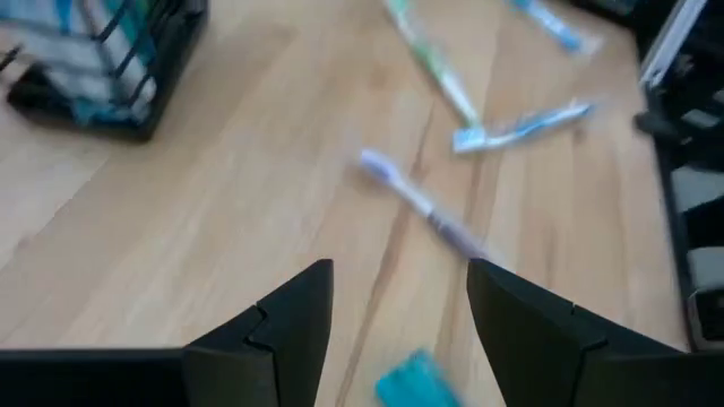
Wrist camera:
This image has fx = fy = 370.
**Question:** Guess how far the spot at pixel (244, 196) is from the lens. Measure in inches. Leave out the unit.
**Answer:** 9.5

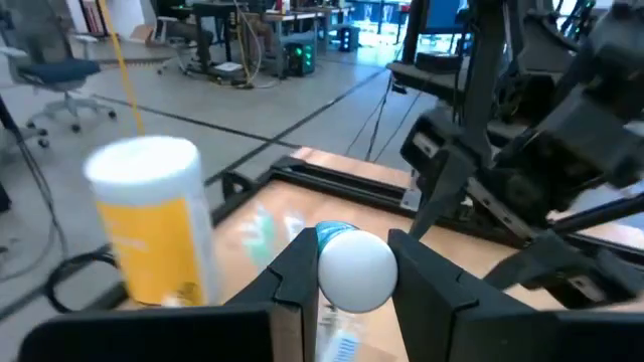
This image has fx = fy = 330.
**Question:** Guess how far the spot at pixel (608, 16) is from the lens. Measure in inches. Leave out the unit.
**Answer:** 8.1

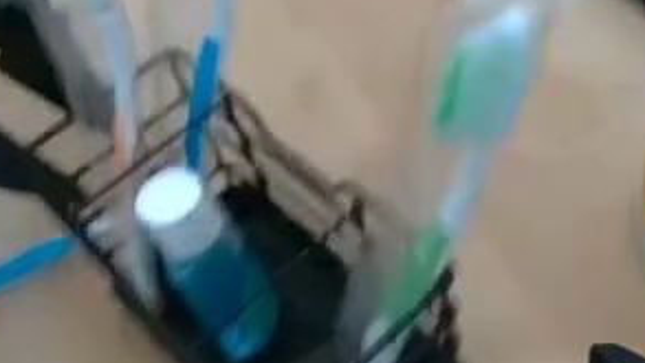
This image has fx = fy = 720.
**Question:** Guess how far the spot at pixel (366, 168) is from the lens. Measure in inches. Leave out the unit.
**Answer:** 14.1

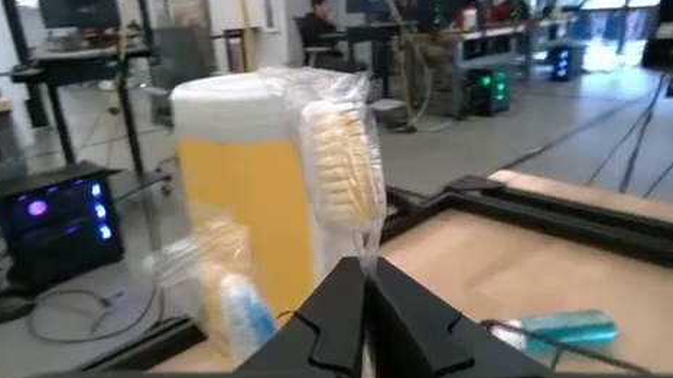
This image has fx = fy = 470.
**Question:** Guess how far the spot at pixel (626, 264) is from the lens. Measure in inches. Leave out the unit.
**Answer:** 18.3

